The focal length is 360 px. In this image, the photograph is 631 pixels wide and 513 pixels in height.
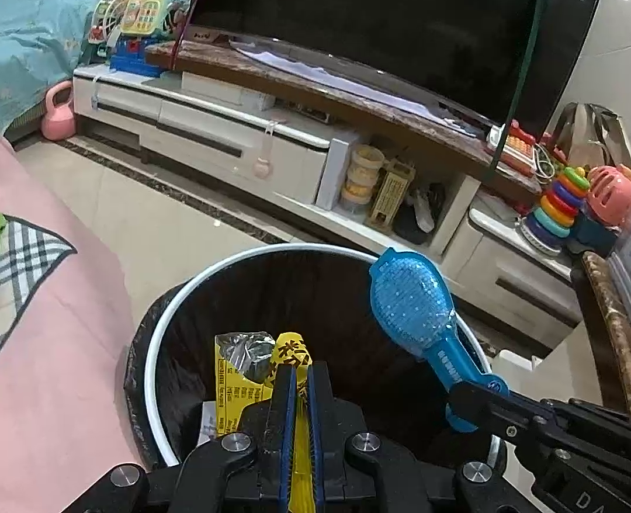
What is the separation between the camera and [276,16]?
3.122 ft

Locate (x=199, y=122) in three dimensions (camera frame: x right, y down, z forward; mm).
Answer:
(-353, -419, 1026)

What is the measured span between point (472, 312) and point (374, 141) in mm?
581

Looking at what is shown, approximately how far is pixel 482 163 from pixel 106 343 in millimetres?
873

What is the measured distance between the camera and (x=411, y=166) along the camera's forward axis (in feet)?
3.265

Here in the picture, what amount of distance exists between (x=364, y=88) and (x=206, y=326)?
905 mm

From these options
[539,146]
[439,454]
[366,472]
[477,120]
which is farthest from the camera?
[477,120]

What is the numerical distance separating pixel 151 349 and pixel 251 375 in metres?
0.063

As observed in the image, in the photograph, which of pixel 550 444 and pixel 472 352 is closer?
pixel 550 444

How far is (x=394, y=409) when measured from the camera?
0.274 metres

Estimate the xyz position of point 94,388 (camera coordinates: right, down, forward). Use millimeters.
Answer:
(-117, 68, 156)

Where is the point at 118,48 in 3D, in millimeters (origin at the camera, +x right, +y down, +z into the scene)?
(-752, -839, 1092)

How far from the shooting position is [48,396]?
0.143m

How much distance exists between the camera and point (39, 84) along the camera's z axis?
1025 mm

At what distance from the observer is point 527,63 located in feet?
2.223

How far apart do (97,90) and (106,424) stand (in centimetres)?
142.6

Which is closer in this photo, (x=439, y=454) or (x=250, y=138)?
(x=439, y=454)

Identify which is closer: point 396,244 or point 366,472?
point 366,472

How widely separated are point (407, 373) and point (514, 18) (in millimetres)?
948

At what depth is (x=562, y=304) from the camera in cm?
83.4

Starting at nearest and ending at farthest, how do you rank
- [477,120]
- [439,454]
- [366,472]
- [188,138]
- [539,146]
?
1. [366,472]
2. [439,454]
3. [539,146]
4. [477,120]
5. [188,138]

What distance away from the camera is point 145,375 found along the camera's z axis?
149mm

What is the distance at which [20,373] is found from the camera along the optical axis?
145 mm
